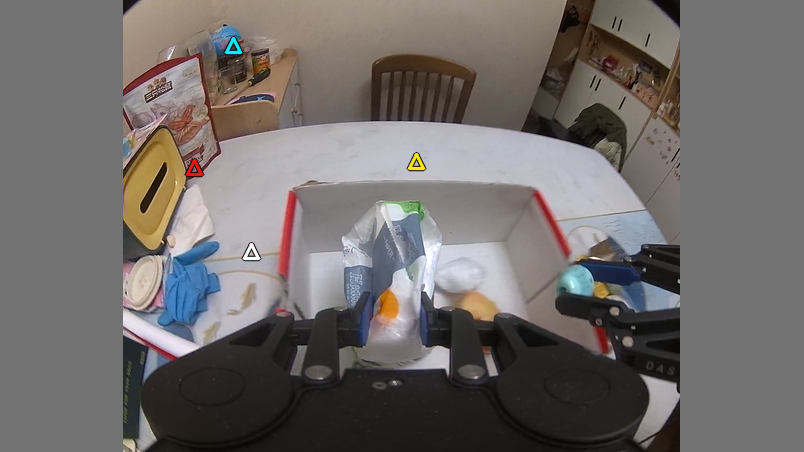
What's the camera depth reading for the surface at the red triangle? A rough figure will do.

The surface at the red triangle sits about 357 millimeters away.

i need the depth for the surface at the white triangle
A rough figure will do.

298 millimeters.

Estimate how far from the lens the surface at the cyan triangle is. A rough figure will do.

It's roughly 554 millimeters from the lens.

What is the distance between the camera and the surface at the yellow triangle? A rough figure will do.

I'd say 441 millimeters.

